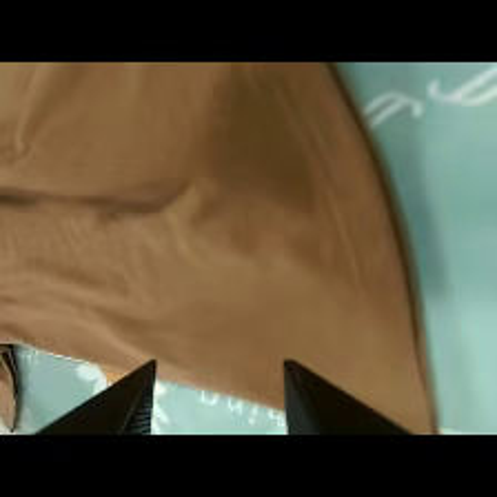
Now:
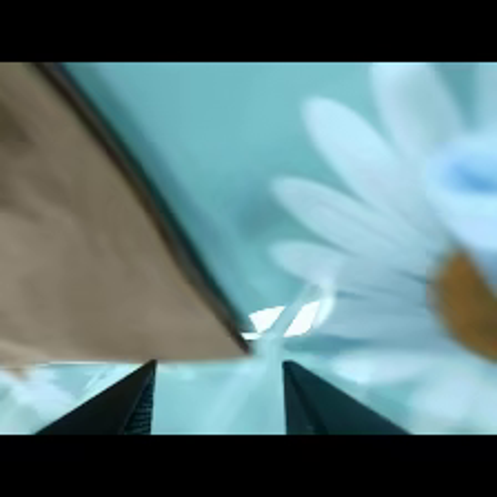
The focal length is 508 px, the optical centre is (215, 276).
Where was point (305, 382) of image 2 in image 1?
on the gripper
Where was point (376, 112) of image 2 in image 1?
out of view
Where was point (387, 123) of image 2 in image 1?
out of view
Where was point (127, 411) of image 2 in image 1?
on the gripper
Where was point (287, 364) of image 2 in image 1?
on the gripper
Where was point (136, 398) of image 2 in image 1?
on the gripper
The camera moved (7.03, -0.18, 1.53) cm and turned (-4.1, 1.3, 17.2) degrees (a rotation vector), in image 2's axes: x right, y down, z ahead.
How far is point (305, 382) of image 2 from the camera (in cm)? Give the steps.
In image 1: it moves with the camera, so can't triangulate
Depth ~ 17.0 cm
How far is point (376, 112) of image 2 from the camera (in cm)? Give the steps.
In image 1: out of view, so can't triangulate
Depth ~ 11.9 cm
